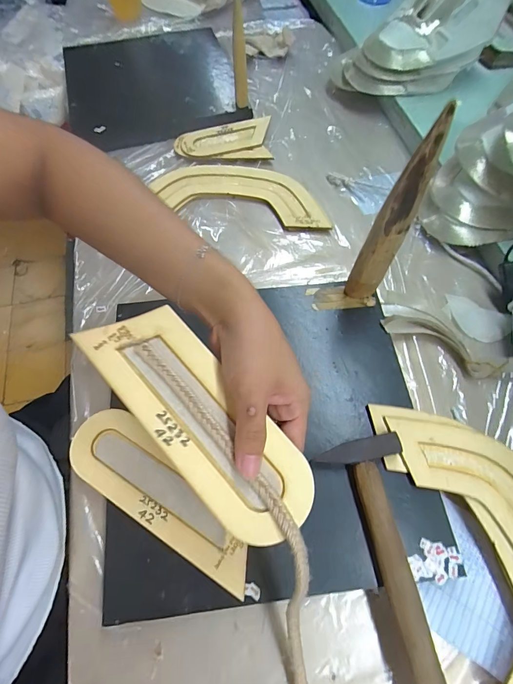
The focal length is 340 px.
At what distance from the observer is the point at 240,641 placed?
28.3 cm

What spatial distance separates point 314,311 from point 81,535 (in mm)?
324

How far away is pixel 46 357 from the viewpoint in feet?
3.987

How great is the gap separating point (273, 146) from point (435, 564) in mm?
582

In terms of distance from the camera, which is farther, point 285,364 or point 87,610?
point 87,610

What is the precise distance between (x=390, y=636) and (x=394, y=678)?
0.026m

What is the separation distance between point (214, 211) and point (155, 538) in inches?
16.45

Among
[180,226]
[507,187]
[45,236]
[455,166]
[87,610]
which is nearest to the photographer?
[180,226]

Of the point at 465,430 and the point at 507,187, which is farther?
the point at 507,187

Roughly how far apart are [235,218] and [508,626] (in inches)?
20.64

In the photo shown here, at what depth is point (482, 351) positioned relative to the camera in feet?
1.325

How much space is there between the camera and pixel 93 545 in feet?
1.022

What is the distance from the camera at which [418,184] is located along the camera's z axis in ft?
0.894

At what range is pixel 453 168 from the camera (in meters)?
0.466

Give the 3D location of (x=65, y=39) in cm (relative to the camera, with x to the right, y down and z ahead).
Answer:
(-40.2, -63.6, 71.8)

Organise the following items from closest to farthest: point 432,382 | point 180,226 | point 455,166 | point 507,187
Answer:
point 180,226, point 432,382, point 507,187, point 455,166

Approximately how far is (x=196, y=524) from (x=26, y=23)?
112.3 cm

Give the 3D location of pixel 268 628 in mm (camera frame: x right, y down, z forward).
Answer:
(10, 241, 287)

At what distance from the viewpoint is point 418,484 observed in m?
0.309

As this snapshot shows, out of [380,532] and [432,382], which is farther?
[432,382]

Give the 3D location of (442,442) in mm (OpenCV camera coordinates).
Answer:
(175, 95, 321)

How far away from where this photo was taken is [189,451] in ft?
0.772

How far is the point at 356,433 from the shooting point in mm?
334
